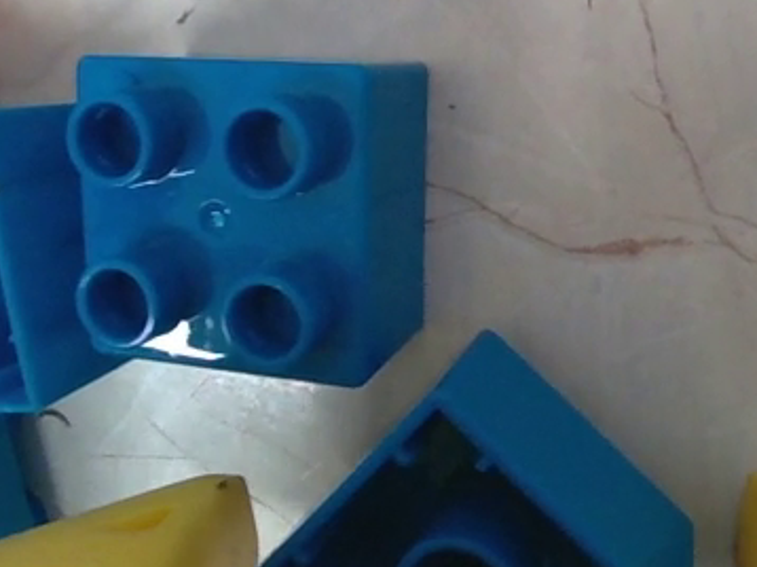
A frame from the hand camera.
> To bring the upturned blue brick at (474, 525) into the middle of the view after focusing on the studs-up blue square brick at (248, 221), should I tell the operator to pan right or left?
Right
> In the image, which direction should the studs-up blue square brick at (248, 221) be nudged to increase its distance from the upturned blue brick at (474, 525), left or right?
Left
> Reading the image from its top edge downward, does the upturned blue brick at (474, 525) come before the studs-up blue square brick at (248, 221)?
No
